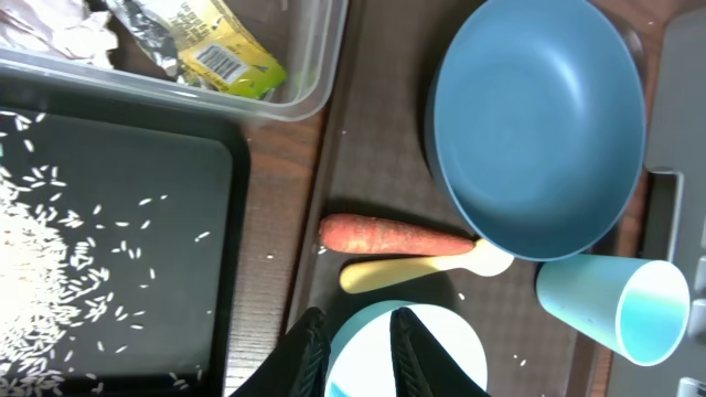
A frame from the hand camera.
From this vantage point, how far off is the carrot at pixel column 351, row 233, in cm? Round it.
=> Close to 24 centimetres.
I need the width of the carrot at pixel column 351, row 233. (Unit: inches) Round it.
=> About 1 inch.
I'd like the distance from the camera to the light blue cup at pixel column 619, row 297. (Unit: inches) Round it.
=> The depth is 10 inches.
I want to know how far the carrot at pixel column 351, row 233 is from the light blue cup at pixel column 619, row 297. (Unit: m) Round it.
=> Roughly 0.19 metres.
